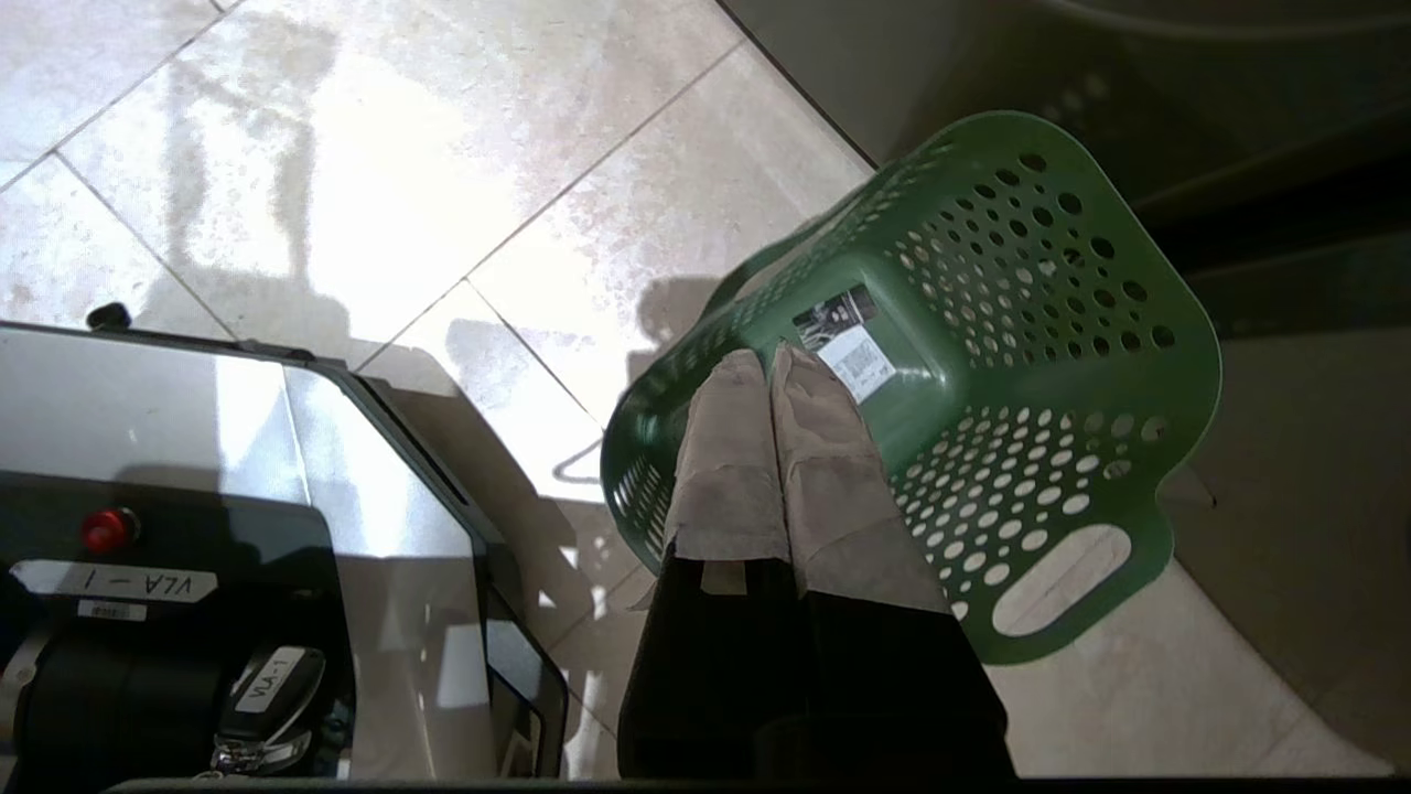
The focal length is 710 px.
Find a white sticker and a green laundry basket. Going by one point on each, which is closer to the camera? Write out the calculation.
White sticker: pixel (850, 354), depth ~ 76.7 cm
Green laundry basket: pixel (1041, 411), depth ~ 64.8 cm
Compare the depths: 64.8 < 76.7
Closer to the camera: green laundry basket
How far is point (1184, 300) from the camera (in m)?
0.48
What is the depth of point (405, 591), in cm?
47.3
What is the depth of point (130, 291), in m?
0.67
